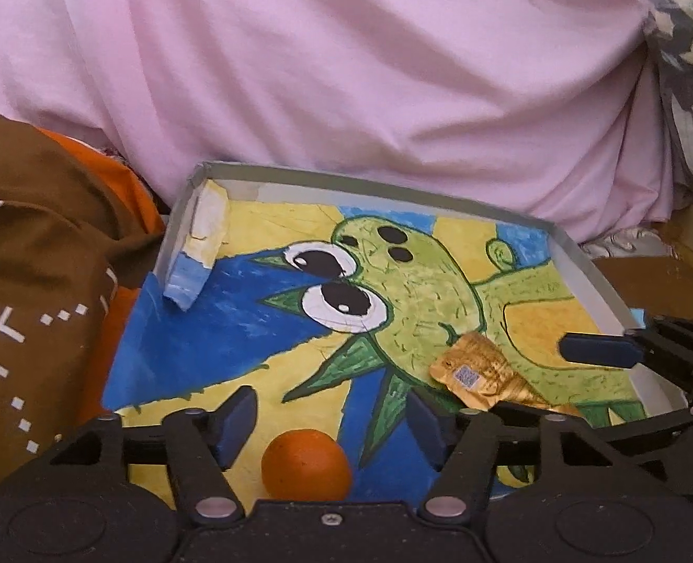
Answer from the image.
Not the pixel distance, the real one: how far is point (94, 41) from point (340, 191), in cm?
23.1 centimeters
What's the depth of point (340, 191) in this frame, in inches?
12.6 inches
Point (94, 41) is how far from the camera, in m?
0.193 meters
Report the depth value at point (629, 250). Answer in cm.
35.4 centimeters
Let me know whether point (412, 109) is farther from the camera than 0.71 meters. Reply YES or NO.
NO
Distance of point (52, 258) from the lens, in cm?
14.1 centimeters
